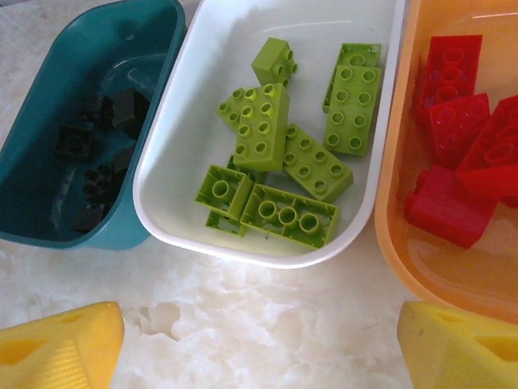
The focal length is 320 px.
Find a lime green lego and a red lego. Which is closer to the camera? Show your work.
Lime green lego: pixel (357, 83), depth ≈ 23.1 cm
Red lego: pixel (439, 207), depth ≈ 18.1 cm
Compare the depths: 18.1 < 23.1
Closer: red lego
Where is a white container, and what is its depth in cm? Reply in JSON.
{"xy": [189, 139], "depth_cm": 26.9}
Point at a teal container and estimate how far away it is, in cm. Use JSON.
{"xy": [121, 46], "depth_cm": 35.6}
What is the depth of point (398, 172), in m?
0.197
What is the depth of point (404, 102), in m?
0.180
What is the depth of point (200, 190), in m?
0.236
